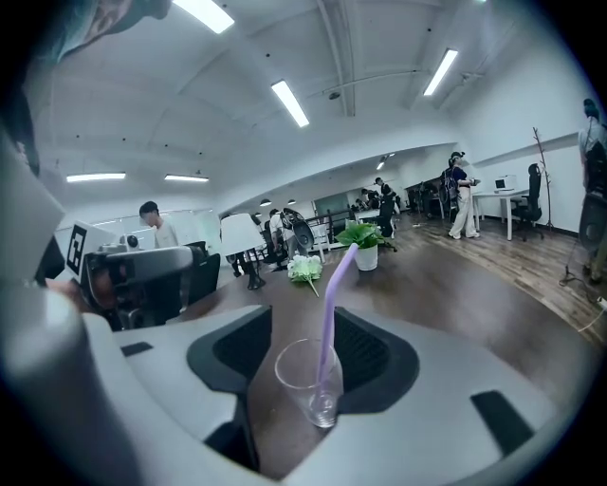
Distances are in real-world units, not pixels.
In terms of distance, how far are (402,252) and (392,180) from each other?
5.860m

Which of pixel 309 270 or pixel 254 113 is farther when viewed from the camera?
pixel 254 113

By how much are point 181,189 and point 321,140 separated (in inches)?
184.40

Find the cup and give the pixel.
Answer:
(307, 380)

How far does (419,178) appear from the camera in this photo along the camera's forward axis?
13.556ft

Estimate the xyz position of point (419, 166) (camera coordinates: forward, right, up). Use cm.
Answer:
(416.9, 435.2, 278.0)

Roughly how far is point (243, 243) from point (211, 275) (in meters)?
0.684

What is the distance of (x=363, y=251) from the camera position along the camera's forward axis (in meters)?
0.519

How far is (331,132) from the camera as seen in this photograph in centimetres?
325.7

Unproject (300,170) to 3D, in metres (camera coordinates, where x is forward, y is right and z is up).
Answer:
(3.784, -0.105, 1.967)

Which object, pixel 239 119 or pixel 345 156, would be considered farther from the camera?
pixel 345 156

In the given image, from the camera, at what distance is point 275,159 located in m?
3.873

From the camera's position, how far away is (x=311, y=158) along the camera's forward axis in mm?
3608

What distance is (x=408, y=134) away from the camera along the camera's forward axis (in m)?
2.690

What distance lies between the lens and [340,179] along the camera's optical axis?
179.90 inches

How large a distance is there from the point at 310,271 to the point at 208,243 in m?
5.272

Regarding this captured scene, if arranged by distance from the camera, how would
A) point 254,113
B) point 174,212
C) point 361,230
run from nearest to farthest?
1. point 361,230
2. point 254,113
3. point 174,212

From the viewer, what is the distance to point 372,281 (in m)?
0.460
